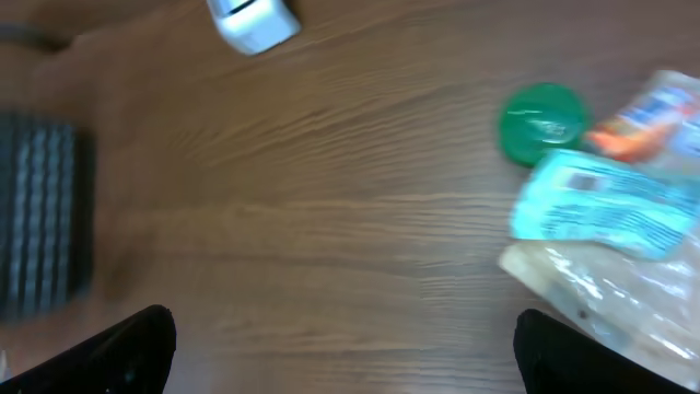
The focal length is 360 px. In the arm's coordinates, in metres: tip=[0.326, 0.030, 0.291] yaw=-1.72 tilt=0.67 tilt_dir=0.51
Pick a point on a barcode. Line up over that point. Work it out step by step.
Barcode: pixel (584, 182)
Going straight down, the gripper lands at: (475, 253)
Error right in the image ≈ 0.083 m
Error up in the image ≈ 0.058 m
Image right, in the arm's axes = (cos(yaw), sin(yaw)) = (cos(-1.72), sin(-1.72)) = (-0.149, -0.989)
Image up, in the arm's axes = (-sin(yaw), cos(yaw)) = (0.989, -0.149)
Move = error right × image right + error up × image up = 0.083 × (-0.149, -0.989) + 0.058 × (0.989, -0.149) = (0.045, -0.091) m
Target = tip + move = (0.326, 0.030) + (0.045, -0.091) = (0.371, -0.061) m
Distance to move = √(0.045² + (-0.091)²) = 0.102 m
Already lined up (within 0.02 m)? 0.102 ≥ 0.02, so no
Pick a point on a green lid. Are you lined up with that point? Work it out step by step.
Green lid: pixel (543, 124)
Going straight down, the gripper lands at: (475, 253)
Error right in the image ≈ 0.061 m
Error up in the image ≈ 0.105 m
Image right, in the arm's axes = (cos(yaw), sin(yaw)) = (cos(-1.72), sin(-1.72)) = (-0.149, -0.989)
Image up, in the arm's axes = (-sin(yaw), cos(yaw)) = (0.989, -0.149)
Move = error right × image right + error up × image up = 0.061 × (-0.149, -0.989) + 0.105 × (0.989, -0.149) = (0.095, -0.076) m
Target = tip + move = (0.326, 0.030) + (0.095, -0.076) = (0.421, -0.046) m
Distance to move = √(0.095² + (-0.076)²) = 0.122 m
Lined up (within 0.02 m)? 0.122 ≥ 0.02, so no
